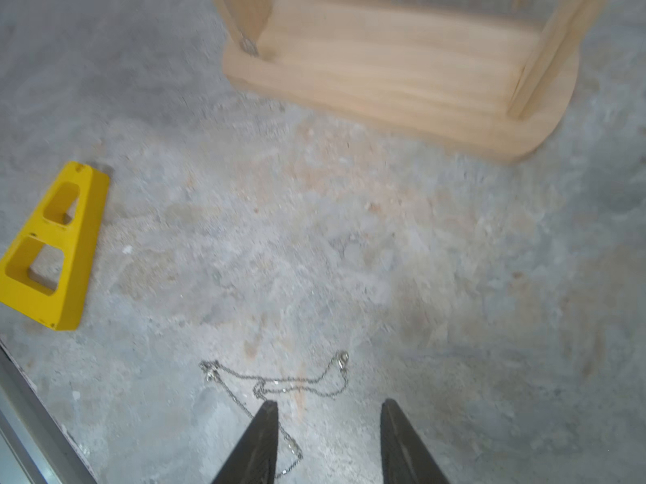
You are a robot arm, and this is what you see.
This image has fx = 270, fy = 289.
the depth at the point at 518,104?
[A] 3.9 centimetres
[B] 33.7 centimetres
[C] 8.0 centimetres
[D] 16.4 centimetres
D
the depth at the point at 161,130?
[A] 16.9 centimetres
[B] 26.5 centimetres
[C] 41.6 centimetres
B
the depth at the point at 252,174?
[A] 15.5 centimetres
[B] 22.7 centimetres
B
the depth at the point at 515,389?
[A] 8.2 centimetres
[B] 47.0 centimetres
[C] 26.3 centimetres
[D] 14.7 centimetres
D
the depth at the point at 90,29?
[A] 33.3 centimetres
[B] 63.8 centimetres
A
the depth at the point at 136,420?
[A] 9.8 centimetres
[B] 4.9 centimetres
[C] 19.7 centimetres
C
Find the distance between the point at 364,116 and the camera.
[A] 9.9 centimetres
[B] 4.8 centimetres
[C] 2.3 centimetres
[D] 20.5 centimetres
D
